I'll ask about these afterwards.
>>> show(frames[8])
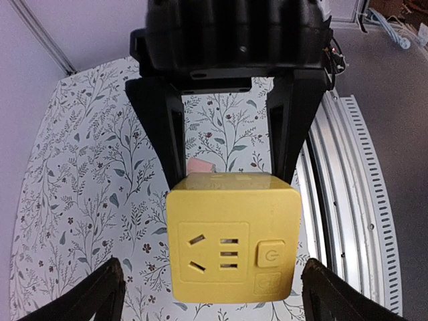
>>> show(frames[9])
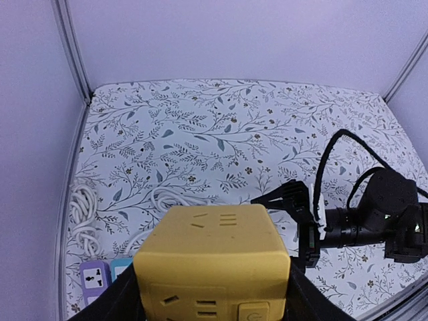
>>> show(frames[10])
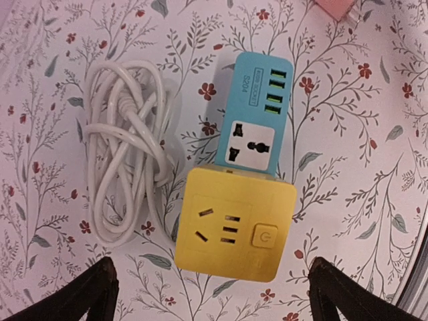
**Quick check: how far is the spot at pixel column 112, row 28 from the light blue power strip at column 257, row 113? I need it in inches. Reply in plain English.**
It's about 7.8 in.

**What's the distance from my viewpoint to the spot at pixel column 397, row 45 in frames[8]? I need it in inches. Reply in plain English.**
Roughly 19.2 in from the viewpoint.

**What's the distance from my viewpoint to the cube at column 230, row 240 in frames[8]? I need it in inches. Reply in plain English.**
About 3.7 in.

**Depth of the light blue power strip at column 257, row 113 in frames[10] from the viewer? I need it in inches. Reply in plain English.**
The depth is 6.8 in.

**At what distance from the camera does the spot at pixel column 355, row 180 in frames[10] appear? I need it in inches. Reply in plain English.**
Roughly 7.6 in from the viewpoint.

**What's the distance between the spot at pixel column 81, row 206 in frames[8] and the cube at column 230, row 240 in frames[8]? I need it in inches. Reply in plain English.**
roughly 17.8 in

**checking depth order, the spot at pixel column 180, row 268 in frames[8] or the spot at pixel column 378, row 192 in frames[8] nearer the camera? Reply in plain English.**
The spot at pixel column 180, row 268 in frames[8] is closer.

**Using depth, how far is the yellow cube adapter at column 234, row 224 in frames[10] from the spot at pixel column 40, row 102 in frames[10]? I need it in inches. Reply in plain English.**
Somewhere around 11.1 in.

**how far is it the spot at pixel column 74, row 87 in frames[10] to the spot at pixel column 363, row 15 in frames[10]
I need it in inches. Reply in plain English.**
Just about 13.8 in.

